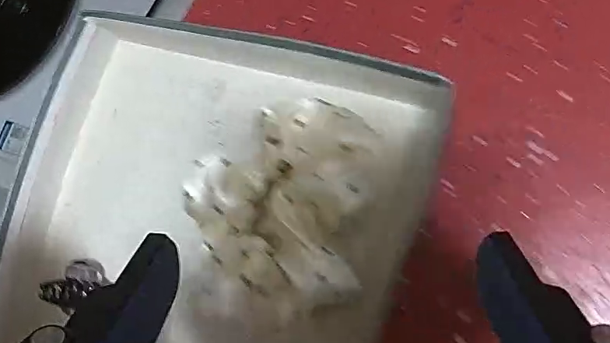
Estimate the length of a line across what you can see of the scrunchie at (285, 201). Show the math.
Actual size: about 7.7 cm
Edge pixels: (221, 272), (378, 142)
Size in pixels = sqrt((378 - 221)^2 + (272 - 142)^2) = 204 px
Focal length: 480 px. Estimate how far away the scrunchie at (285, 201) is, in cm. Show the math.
Depth = focal length * actual size / size in pixels = 480 * 7.7 / 204 = 18.1 cm
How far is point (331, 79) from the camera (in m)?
0.203
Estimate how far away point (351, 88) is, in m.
0.202
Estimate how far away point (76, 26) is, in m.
0.247
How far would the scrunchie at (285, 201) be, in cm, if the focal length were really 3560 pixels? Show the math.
Depth = focal length * actual size / size in pixels = 3560 * 7.7 / 204 = 134.4 cm
